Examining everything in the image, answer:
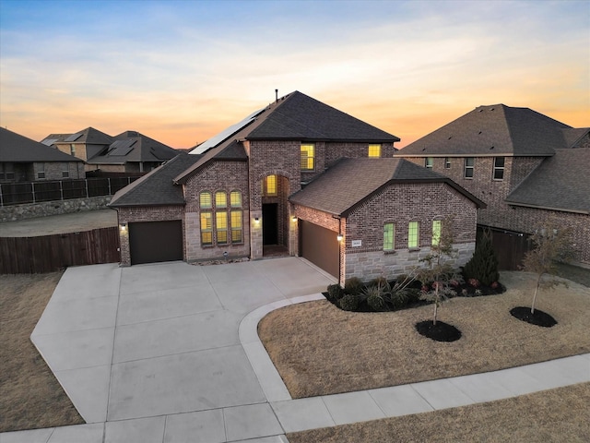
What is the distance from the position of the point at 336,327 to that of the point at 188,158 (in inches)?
644

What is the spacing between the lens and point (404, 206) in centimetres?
1673

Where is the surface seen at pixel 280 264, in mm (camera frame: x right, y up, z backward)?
(-764, -2293, -20547)

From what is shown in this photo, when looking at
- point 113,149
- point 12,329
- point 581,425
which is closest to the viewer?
point 581,425

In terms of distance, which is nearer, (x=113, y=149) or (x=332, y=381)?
(x=332, y=381)

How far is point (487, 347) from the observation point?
11.4 meters

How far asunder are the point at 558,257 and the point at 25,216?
120 ft

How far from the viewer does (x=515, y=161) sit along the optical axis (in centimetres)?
2511

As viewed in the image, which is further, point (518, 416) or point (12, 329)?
point (12, 329)

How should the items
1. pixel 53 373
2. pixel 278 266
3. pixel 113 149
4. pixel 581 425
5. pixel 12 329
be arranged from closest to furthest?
pixel 581 425 < pixel 53 373 < pixel 12 329 < pixel 278 266 < pixel 113 149

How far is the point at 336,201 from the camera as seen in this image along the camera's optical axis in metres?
17.3

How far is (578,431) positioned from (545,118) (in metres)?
29.1

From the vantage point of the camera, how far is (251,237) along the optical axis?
21594 millimetres

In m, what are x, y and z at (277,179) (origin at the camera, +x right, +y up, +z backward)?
(-1.10, 2.56, -23.44)

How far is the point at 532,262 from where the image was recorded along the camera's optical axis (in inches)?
540

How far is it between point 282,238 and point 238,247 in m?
3.55

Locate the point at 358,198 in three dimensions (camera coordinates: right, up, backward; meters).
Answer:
(2.65, 0.95, -16.09)

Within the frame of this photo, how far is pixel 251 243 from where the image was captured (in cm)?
2162

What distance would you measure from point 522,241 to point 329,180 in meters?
10.3

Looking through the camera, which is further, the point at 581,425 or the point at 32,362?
the point at 32,362

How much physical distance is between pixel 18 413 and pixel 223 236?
44.8 ft

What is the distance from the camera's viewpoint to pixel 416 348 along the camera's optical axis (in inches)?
446

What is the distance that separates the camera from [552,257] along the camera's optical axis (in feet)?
44.0
